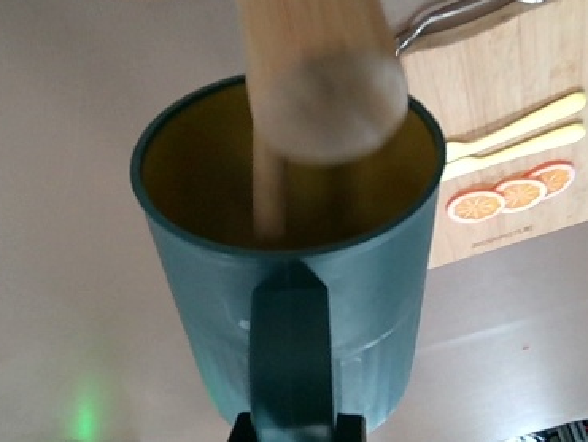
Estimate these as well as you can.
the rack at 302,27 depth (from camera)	9cm
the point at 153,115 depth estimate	48cm
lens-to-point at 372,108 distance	9cm
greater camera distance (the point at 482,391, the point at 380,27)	the point at 482,391
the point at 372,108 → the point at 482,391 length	121cm
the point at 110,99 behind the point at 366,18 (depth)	38cm
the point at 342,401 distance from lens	16cm
